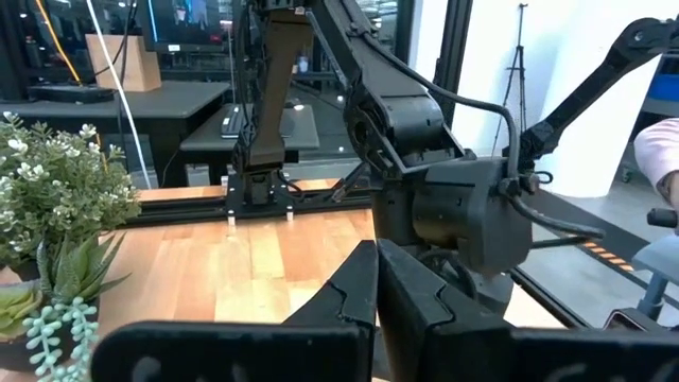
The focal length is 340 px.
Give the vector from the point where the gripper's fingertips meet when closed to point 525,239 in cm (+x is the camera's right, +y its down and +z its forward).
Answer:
(11.7, 1.2, 12.7)

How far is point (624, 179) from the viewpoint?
3.420m

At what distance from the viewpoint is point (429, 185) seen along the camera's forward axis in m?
0.253

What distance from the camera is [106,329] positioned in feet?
1.272

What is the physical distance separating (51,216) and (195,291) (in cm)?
18.5

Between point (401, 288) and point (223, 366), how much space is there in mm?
44

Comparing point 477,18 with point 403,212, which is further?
point 477,18

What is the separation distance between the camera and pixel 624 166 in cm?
325.3

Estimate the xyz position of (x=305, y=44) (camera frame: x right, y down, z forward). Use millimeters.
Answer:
(-51, -202, 460)

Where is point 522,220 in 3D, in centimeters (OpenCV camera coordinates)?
(12.3, 1.8, 23.4)

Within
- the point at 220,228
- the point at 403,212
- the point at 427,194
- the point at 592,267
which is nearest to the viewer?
the point at 427,194

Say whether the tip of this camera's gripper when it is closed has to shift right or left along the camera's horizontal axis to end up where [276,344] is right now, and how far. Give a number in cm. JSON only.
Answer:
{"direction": "left", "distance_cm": 1.7}

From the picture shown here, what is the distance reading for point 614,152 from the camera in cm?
276.3

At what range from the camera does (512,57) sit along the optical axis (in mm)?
3432

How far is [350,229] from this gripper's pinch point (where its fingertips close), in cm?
52.0

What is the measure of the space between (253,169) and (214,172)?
32.7 cm

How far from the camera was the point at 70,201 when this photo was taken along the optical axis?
0.342 meters

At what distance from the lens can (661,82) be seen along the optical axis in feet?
9.501

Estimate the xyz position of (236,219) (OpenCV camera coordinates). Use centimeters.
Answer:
(-19.7, 4.6, 63.3)

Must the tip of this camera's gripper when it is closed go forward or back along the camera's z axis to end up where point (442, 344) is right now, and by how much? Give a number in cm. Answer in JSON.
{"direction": "back", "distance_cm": 5.9}

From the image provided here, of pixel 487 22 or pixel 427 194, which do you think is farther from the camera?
pixel 487 22

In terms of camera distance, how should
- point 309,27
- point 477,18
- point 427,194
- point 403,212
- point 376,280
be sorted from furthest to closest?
point 477,18 > point 309,27 > point 403,212 > point 427,194 > point 376,280

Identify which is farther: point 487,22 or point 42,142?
point 487,22

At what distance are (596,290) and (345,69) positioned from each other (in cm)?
216.5

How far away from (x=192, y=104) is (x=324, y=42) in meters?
0.739

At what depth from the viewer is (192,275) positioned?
19.14 inches

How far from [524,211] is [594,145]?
319.1 centimetres
